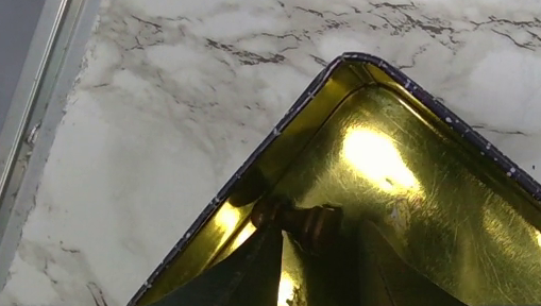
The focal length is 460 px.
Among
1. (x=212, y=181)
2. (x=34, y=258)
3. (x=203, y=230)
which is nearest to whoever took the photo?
(x=203, y=230)

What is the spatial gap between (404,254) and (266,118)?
6.8 cm

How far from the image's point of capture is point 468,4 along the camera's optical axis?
0.478ft

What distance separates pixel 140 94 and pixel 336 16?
3.16 inches

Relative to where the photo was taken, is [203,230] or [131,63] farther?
[131,63]

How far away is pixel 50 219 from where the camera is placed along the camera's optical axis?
201 millimetres

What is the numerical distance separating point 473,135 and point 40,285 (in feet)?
0.602

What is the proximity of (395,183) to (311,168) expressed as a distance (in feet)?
0.096

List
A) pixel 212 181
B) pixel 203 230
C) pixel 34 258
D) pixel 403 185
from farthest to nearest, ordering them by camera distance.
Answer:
pixel 34 258 → pixel 212 181 → pixel 403 185 → pixel 203 230

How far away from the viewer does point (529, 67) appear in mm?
139

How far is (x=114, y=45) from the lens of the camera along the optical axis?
19.0 cm

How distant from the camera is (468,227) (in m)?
0.142

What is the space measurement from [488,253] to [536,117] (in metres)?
0.047

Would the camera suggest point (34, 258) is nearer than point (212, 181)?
No

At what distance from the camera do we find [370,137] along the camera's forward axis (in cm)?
15.2

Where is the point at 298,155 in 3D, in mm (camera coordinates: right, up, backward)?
(10, -1, -158)

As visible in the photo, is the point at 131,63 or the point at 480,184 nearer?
the point at 480,184

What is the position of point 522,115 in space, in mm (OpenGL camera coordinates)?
(82, 13, -140)

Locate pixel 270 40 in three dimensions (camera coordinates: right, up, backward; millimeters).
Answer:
(1, 40, -169)

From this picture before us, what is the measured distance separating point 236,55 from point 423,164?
0.255ft

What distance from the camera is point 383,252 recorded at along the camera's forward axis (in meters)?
0.108

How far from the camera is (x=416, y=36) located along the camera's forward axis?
0.151 m

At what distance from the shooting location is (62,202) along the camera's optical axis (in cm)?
19.9
